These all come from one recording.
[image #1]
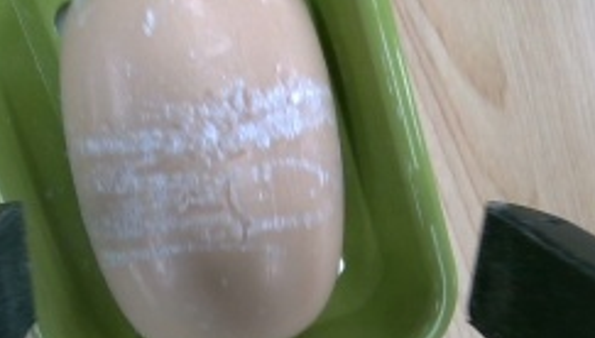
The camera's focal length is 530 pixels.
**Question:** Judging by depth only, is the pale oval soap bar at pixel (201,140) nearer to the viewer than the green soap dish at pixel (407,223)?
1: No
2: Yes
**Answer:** 2

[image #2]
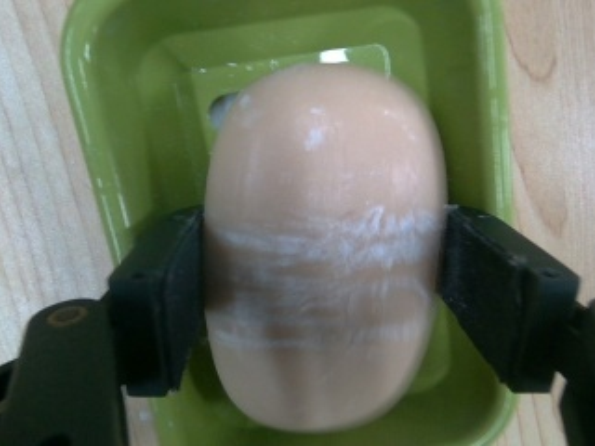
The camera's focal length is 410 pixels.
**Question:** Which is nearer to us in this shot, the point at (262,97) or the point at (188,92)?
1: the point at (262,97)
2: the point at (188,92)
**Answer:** 1

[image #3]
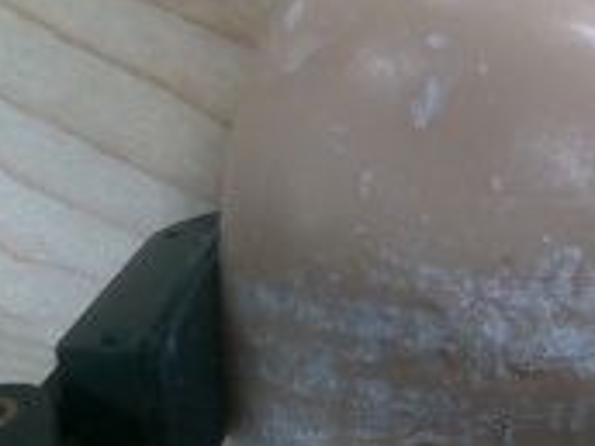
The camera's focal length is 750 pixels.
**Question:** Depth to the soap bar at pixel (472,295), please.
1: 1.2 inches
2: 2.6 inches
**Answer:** 2

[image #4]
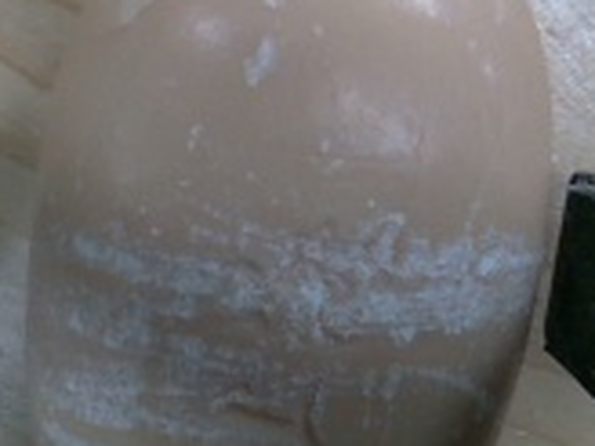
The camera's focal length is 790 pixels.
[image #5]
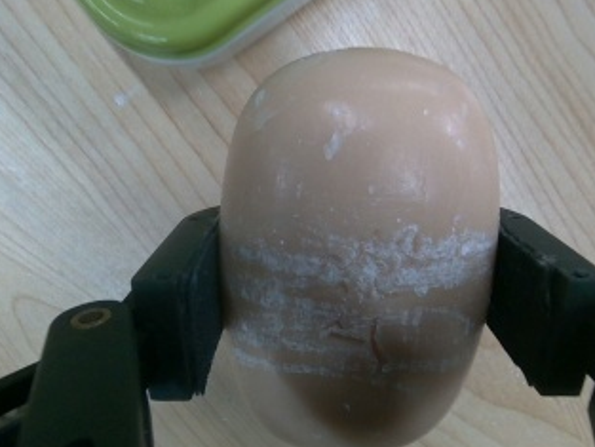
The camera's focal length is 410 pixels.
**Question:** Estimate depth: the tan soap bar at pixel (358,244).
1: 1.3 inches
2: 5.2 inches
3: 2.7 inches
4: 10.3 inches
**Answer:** 3

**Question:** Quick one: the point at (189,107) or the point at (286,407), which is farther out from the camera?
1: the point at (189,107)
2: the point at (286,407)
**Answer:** 1

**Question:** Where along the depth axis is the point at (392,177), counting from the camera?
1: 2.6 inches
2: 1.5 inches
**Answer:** 1

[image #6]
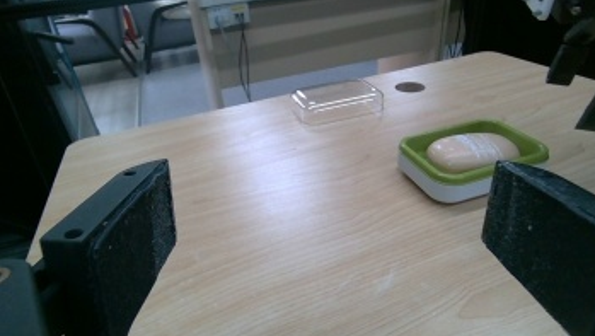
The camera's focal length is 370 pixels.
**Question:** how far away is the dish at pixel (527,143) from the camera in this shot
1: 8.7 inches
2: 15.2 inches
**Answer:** 2

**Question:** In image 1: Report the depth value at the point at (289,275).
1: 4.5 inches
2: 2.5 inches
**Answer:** 1

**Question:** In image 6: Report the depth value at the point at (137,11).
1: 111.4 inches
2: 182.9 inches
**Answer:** 1

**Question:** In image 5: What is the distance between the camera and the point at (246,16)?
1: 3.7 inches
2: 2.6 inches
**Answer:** 1

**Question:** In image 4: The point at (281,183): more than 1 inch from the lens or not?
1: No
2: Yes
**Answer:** 2

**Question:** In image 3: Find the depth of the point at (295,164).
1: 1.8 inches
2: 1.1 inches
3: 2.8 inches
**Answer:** 3

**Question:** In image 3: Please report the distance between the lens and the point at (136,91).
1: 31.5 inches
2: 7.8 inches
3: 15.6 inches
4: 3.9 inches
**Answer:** 4

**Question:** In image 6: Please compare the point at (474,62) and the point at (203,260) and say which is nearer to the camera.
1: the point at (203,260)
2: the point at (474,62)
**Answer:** 1

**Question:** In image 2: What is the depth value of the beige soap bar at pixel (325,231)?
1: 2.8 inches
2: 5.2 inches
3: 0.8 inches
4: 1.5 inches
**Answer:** 1

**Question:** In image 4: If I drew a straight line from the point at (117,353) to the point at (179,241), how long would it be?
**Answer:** 0.5 inches.

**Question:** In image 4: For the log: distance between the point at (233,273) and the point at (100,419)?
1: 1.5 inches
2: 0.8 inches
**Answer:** 2

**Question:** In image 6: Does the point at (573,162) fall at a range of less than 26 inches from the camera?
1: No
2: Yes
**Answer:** 2

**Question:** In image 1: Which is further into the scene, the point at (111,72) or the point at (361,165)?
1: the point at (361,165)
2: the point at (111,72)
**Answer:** 1

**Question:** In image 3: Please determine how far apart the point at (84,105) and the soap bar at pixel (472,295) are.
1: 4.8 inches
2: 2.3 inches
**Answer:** 2

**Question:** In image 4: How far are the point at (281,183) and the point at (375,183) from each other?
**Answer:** 0.3 inches.

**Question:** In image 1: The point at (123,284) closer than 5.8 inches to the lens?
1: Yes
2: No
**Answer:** 1

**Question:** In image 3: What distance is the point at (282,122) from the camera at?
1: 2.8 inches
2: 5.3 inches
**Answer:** 1

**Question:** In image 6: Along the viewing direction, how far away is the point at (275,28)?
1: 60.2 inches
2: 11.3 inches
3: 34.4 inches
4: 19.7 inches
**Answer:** 1

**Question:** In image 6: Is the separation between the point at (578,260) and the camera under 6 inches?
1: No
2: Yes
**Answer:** 2

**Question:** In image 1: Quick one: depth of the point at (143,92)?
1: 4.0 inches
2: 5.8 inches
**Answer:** 1

